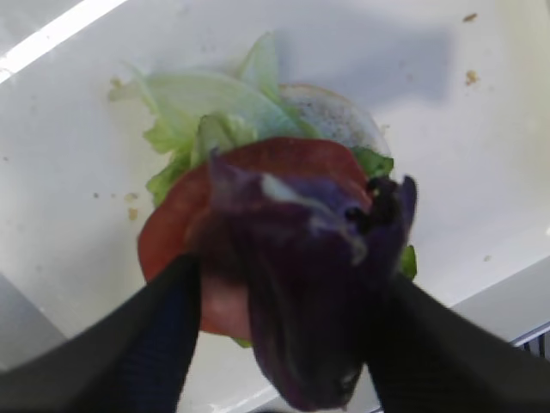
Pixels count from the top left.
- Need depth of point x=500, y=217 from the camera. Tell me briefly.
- Point x=500, y=217 sits 0.18 meters from the camera.
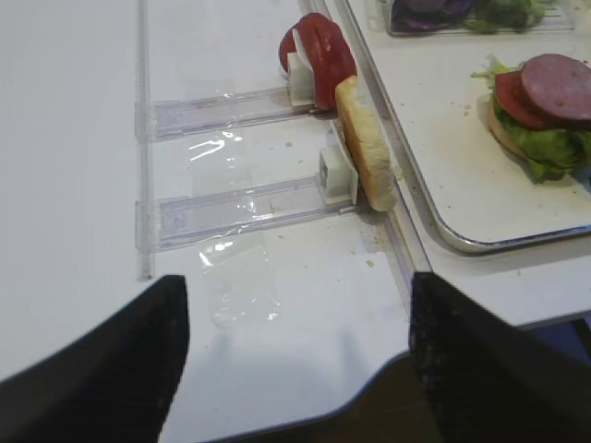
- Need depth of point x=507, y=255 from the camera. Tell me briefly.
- Point x=507, y=255 sits 0.30 meters from the camera.
